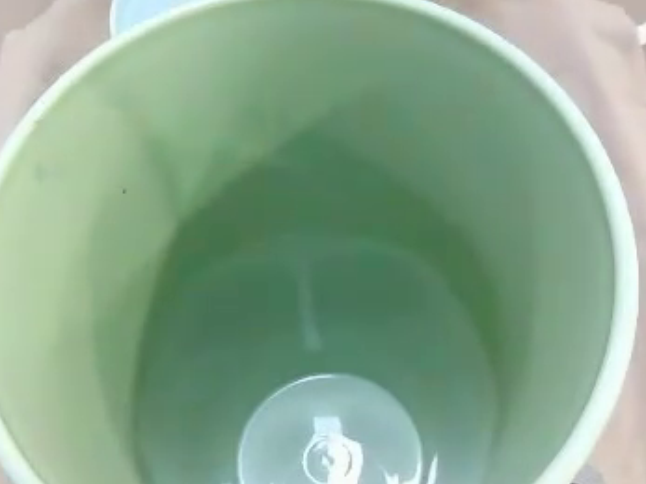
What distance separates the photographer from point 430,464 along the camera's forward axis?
0.173 m

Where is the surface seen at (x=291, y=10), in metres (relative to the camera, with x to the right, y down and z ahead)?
(-0.006, -0.042, 0.117)

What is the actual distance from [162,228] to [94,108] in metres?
0.034

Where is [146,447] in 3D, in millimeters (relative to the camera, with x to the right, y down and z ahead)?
(-38, 45, 140)

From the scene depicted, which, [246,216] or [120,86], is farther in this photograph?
[246,216]

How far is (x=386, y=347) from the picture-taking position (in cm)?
17.7

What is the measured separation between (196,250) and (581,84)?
0.827 ft

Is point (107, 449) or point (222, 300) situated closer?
point (107, 449)

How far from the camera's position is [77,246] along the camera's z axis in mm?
120

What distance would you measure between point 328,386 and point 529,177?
3.79 inches

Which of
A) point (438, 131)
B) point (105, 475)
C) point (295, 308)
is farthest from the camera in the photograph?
point (295, 308)

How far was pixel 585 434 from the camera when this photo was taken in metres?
0.078

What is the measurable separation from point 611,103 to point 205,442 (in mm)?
267

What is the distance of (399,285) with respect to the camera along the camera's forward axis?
6.45 inches

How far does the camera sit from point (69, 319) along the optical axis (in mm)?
119

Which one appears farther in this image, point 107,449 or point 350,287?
point 350,287

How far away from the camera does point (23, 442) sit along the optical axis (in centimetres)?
8.3

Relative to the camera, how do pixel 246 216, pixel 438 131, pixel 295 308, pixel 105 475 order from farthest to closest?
pixel 295 308 > pixel 246 216 > pixel 438 131 > pixel 105 475

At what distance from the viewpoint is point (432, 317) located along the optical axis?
0.535ft

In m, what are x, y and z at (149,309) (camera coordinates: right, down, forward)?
(-0.038, 0.015, 0.145)

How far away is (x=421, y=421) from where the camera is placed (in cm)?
17.7

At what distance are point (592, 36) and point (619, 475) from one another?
0.247m

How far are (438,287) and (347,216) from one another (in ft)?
0.090
